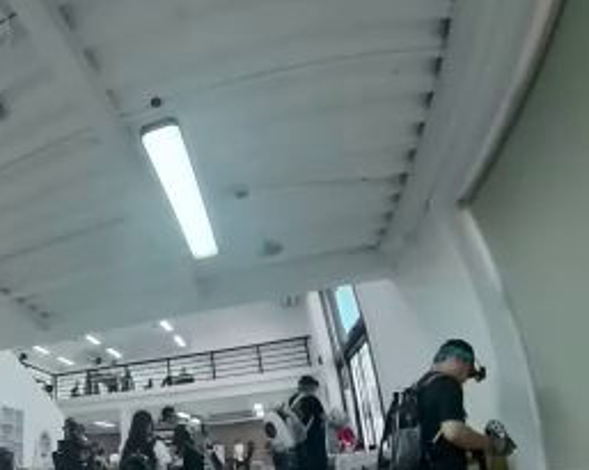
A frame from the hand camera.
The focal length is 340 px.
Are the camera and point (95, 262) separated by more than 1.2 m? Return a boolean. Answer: true
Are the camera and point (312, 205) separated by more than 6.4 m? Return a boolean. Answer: false
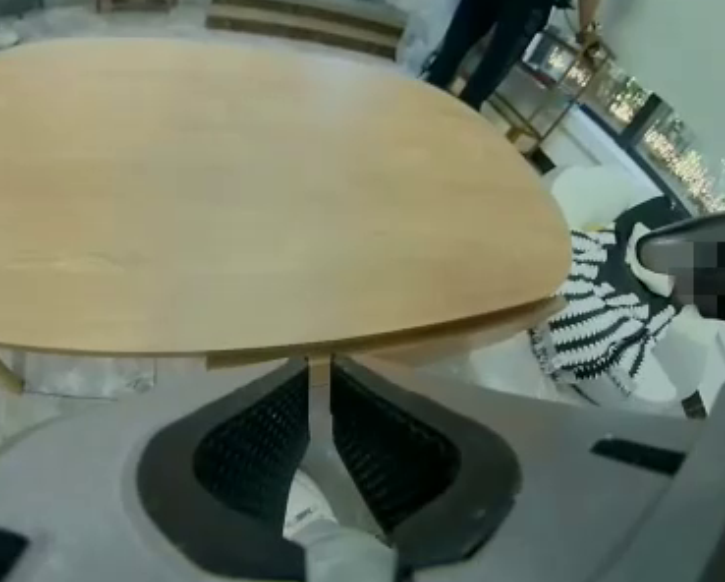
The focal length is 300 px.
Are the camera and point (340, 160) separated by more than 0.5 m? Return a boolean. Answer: false
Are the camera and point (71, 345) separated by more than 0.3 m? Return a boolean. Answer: false
